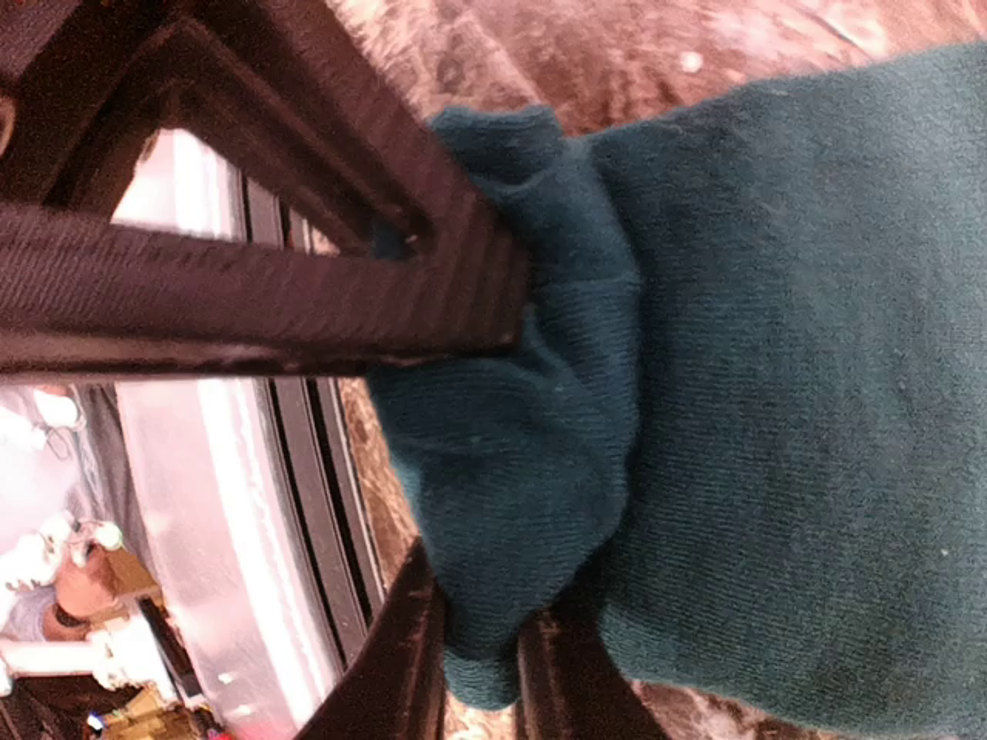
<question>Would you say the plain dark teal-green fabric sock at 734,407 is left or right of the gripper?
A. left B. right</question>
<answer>B</answer>
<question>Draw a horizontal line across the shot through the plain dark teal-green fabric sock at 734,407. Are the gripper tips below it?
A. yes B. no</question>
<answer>A</answer>
